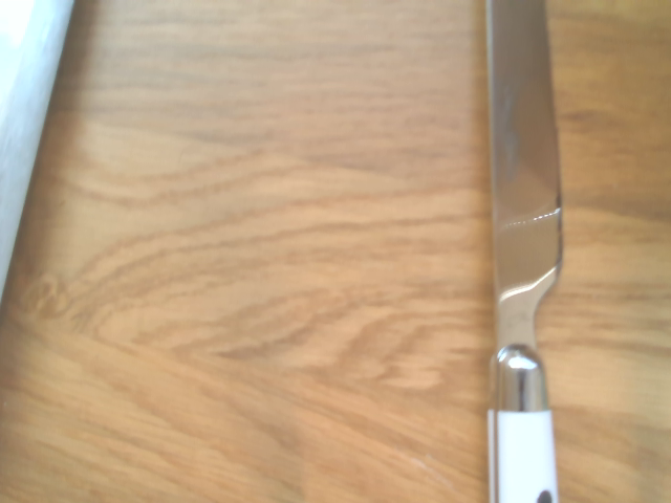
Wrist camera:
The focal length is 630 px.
the glossy white handle at [522, 456] / the point at [36, 218] distance	12.2 centimetres
the point at [352, 107] depth (from camera)	15.4 centimetres
the point at [250, 213] camera distance	15.0 centimetres
depth reading for the point at [36, 218]	14.7 centimetres
distance between the point at [219, 21] and the point at [90, 126]	3.9 centimetres
range to the point at [90, 126]	15.0 centimetres
d(the point at [352, 107], the point at [250, 213])	3.6 centimetres
